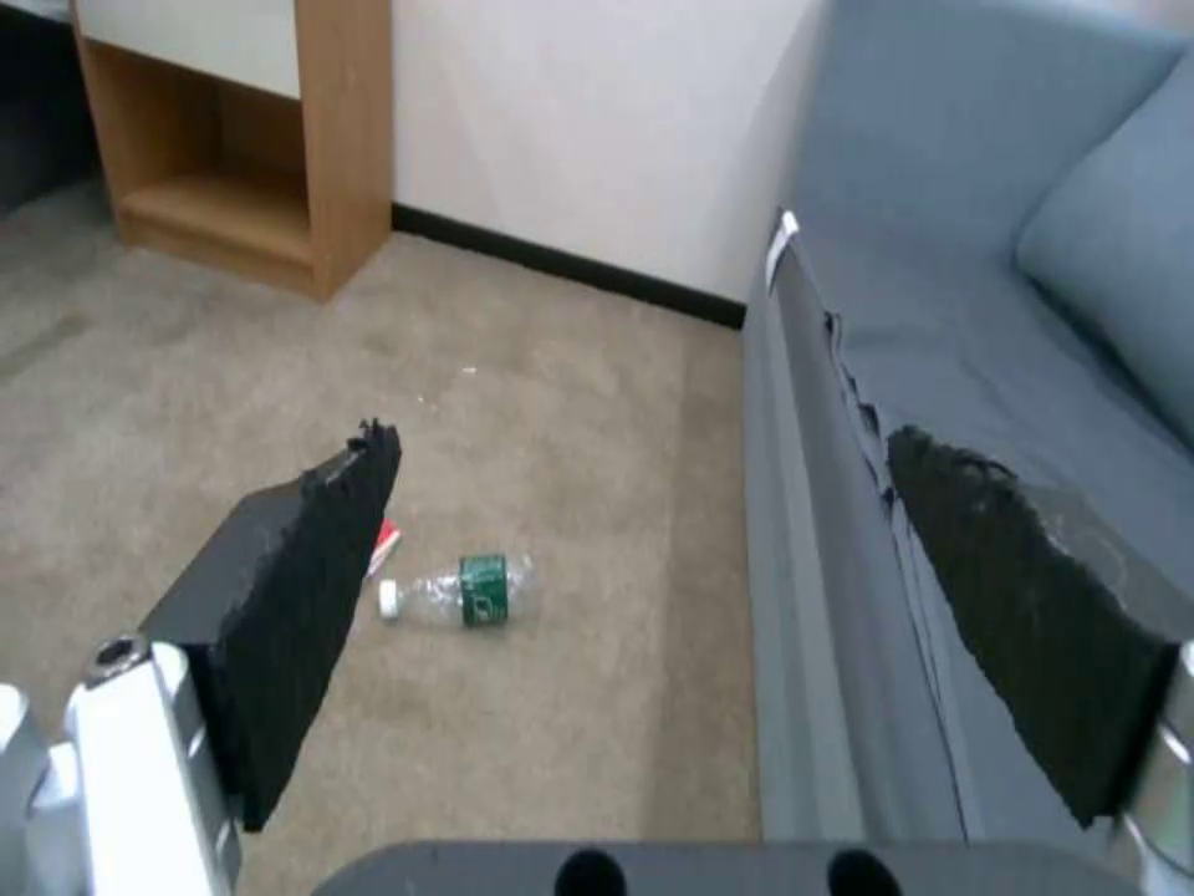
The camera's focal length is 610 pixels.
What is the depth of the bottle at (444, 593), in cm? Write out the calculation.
Actual span: about 19.6 cm
Edges: (380, 598), (536, 587)
Apparent span = sqrt((536 - 380)^2 + (598 - 587)^2) = 156 px
Depth = focal length * actual span / apparent span = 610 * 19.6 / 156 = 76.6 cm
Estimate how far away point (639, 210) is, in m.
1.30
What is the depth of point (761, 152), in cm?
122.1
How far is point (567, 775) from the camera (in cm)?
64.2
